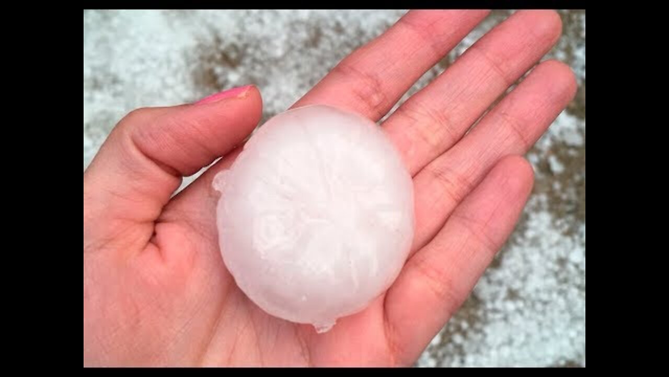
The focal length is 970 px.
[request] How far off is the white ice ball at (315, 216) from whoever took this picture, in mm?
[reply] 292 millimeters or so.
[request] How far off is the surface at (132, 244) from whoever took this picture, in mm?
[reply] 302 millimeters or so.
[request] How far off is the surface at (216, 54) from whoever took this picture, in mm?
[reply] 418 millimeters or so.
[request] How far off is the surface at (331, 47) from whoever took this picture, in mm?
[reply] 426 millimeters or so.
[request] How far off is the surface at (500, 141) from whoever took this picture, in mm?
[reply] 337 millimeters or so.
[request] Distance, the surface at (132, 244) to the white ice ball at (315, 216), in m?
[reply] About 0.059 meters, straight-line.
